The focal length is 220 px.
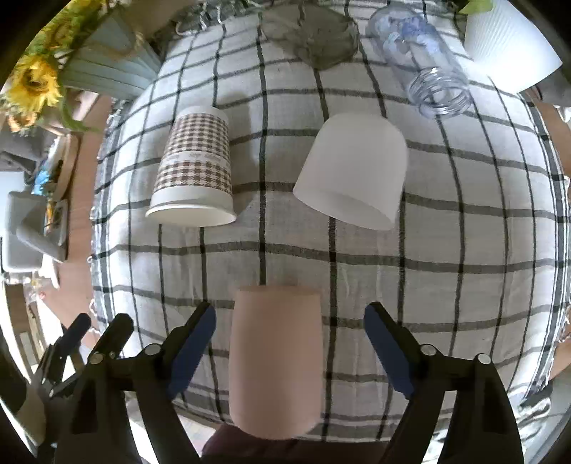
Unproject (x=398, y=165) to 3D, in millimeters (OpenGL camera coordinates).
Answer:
(66, 48, -114)

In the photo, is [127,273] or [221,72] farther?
[127,273]

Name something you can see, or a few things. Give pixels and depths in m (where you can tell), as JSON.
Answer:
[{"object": "clear bottle", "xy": [421, 60]}, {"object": "pink cup", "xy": [276, 361], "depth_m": 0.121}, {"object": "white cup", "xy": [352, 171], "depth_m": 0.110}, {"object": "houndstooth paper cup", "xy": [194, 171], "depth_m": 0.136}, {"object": "white plant pot", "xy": [506, 43]}, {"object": "glass", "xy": [321, 39]}]

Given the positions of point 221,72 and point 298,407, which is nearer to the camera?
point 298,407

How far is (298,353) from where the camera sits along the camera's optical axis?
125 millimetres

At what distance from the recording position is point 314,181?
0.385ft

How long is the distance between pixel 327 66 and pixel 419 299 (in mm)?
242

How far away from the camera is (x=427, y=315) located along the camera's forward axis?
154mm

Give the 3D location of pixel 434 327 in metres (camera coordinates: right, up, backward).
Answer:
(0.127, -0.072, -0.151)

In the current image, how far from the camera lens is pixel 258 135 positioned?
0.189 m

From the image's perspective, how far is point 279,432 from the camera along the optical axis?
10.9cm

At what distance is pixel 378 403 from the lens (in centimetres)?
15.9

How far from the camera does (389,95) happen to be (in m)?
0.161

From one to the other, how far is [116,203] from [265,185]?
0.749 feet

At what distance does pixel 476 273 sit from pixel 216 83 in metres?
0.347

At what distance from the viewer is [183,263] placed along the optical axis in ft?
0.677

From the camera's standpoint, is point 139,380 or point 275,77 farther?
point 275,77

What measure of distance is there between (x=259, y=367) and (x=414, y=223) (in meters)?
0.157
